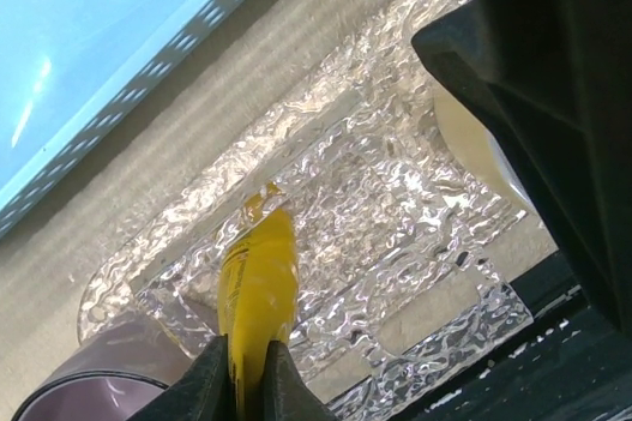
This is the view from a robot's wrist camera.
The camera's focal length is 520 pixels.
[request] Please estimate the fingertips' distance from the yellow toothpaste seen at (256, 308).
[reply] 0.6 inches
